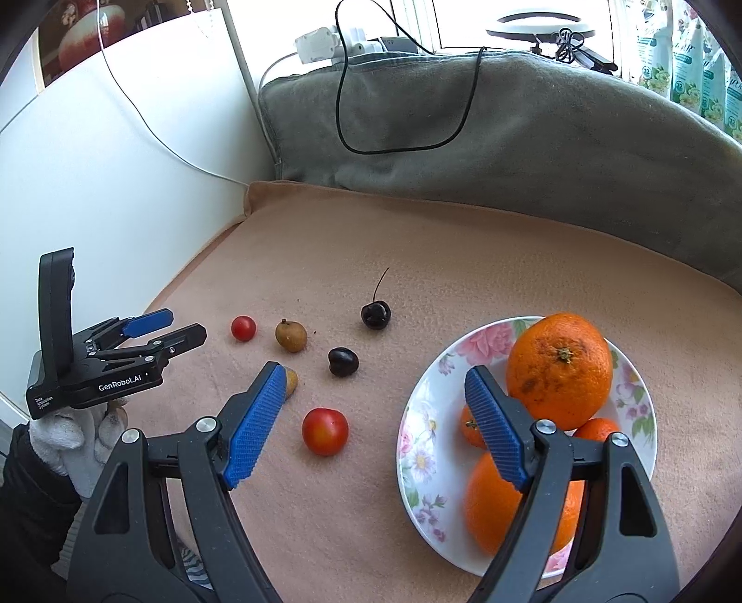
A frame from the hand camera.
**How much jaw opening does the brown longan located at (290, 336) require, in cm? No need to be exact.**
3

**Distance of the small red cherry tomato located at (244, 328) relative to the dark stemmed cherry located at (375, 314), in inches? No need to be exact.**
5

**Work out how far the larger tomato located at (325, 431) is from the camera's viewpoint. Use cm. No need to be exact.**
17

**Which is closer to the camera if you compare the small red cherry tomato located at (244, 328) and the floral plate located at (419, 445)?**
floral plate

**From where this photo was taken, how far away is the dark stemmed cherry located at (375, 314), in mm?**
238

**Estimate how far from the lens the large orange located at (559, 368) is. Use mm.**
129

